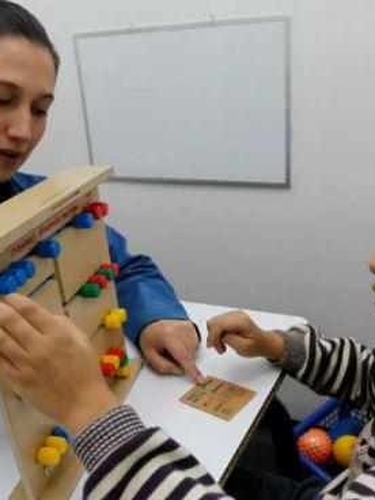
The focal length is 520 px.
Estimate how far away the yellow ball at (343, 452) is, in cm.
130.8
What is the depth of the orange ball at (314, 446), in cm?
133.5
